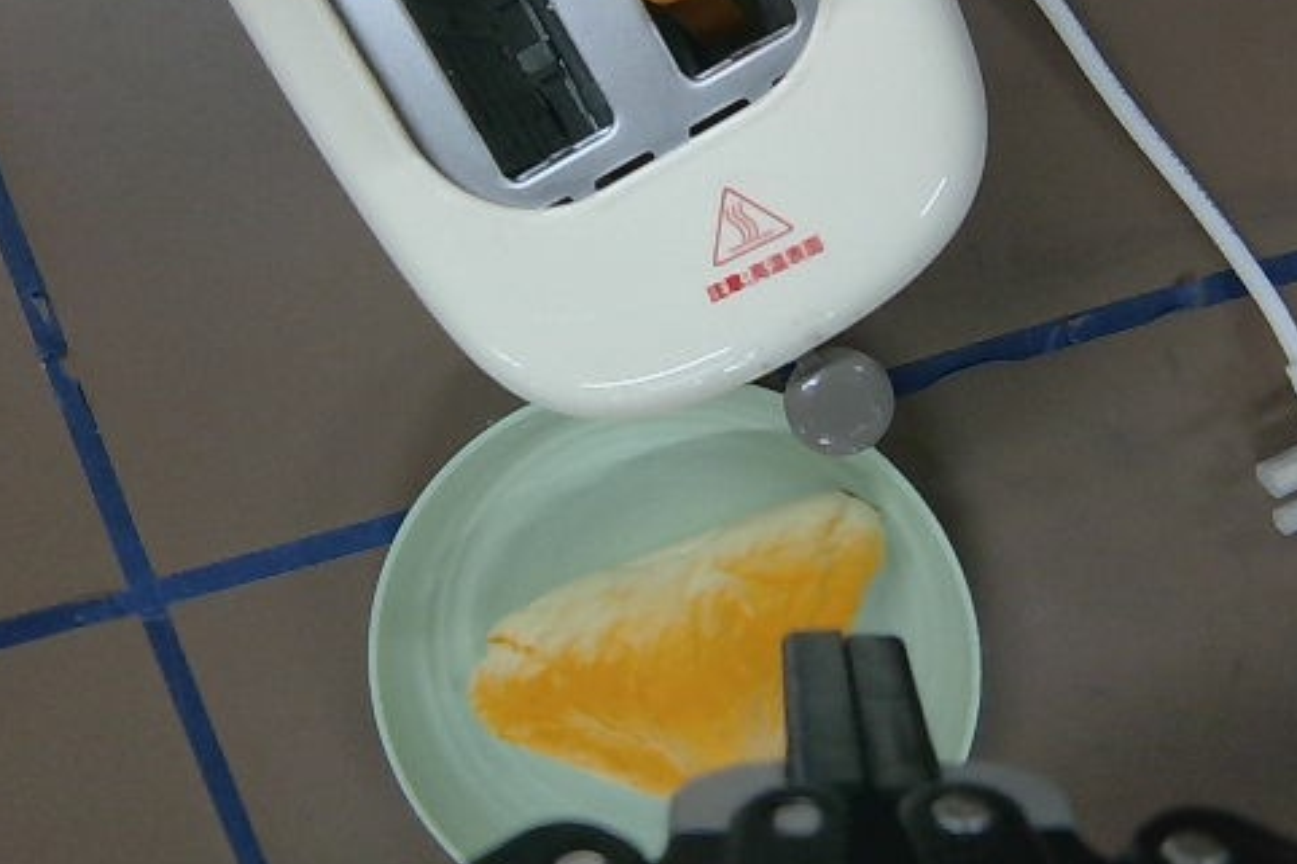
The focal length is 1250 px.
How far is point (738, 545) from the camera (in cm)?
38.1
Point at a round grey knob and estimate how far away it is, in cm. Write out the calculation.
Position in the image: (838, 402)
Opposite edges: (823, 450), (856, 350)
Size in the image = √((856 - 823)² + (450 - 350)²) = 105 px
Physical size ≈ 2.3 cm
Distance from the camera = focal length · physical size / size in the image = 1250 · 2.3 / 105 = 27.4 cm
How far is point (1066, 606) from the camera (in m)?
0.413
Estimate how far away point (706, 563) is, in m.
0.379
